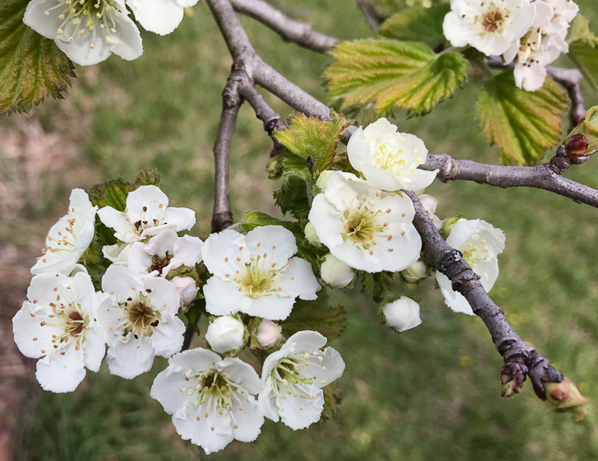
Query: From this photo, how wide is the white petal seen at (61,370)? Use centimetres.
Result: 1.1 cm
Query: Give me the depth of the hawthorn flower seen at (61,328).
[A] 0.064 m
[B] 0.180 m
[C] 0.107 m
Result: [B] 0.180 m
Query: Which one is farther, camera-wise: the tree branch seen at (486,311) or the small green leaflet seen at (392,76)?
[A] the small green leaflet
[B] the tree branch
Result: [A] the small green leaflet
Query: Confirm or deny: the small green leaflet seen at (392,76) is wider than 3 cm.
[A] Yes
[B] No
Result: [B] No
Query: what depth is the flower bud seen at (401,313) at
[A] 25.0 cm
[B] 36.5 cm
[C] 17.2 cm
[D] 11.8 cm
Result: [C] 17.2 cm
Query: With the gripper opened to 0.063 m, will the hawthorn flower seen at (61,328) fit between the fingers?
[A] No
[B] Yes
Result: [B] Yes
